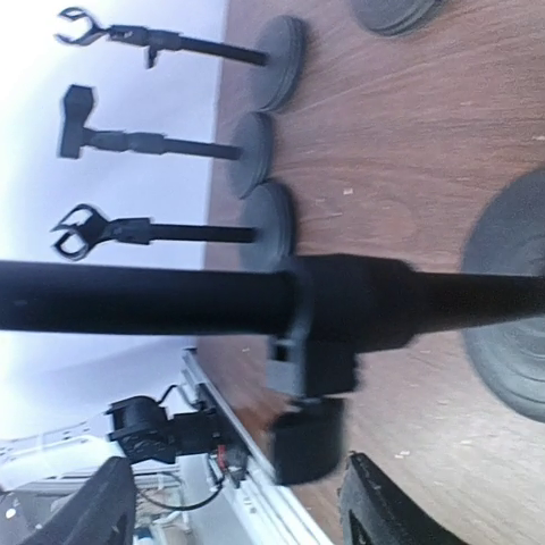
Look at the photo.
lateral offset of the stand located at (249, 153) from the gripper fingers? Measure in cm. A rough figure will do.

Roughly 2 cm right.

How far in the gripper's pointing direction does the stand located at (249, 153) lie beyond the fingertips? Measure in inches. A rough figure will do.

About 15 in.

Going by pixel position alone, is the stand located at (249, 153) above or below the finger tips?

The stand located at (249, 153) appears above the finger tips in the camera image.

